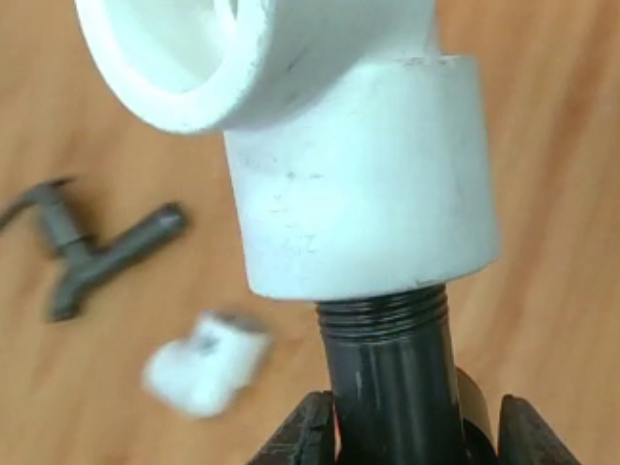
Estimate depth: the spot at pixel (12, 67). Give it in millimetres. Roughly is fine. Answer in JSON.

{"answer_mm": 588}

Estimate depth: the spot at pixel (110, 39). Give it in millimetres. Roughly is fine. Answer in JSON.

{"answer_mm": 106}

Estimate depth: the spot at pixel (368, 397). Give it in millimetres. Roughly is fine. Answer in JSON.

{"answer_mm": 117}

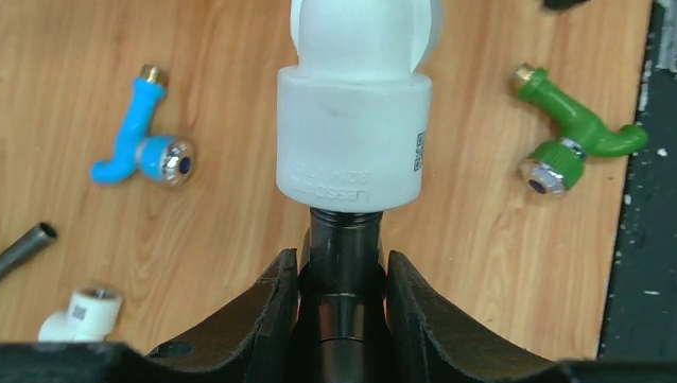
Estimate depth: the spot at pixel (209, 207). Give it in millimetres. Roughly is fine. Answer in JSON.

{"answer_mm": 392}

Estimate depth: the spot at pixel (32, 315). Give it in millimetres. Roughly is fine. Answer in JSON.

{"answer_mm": 406}

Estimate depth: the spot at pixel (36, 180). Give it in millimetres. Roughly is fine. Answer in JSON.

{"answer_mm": 420}

